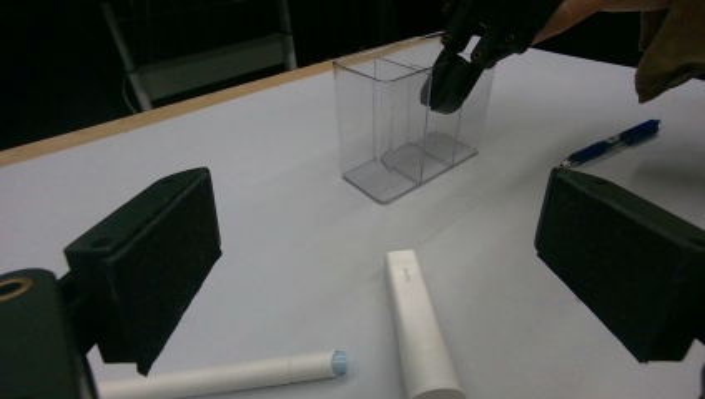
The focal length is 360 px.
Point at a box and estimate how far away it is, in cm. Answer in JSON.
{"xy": [391, 125], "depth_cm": 25.4}
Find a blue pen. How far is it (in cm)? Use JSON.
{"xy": [611, 143], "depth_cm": 33.6}
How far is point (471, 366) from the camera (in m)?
0.186
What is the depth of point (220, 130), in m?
0.417
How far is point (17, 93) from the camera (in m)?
1.487
